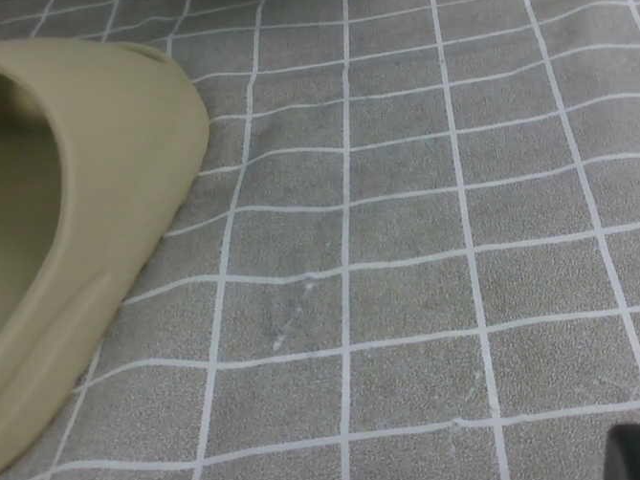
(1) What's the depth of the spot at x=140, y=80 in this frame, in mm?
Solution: 398 millimetres
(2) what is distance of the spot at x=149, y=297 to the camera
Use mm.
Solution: 373 millimetres
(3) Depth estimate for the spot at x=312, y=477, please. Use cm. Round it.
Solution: 29 centimetres
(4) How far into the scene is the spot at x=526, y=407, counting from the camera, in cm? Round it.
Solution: 29 centimetres
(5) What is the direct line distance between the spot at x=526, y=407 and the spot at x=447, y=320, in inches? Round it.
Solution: 2 inches
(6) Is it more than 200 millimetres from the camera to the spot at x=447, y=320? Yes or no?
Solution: yes
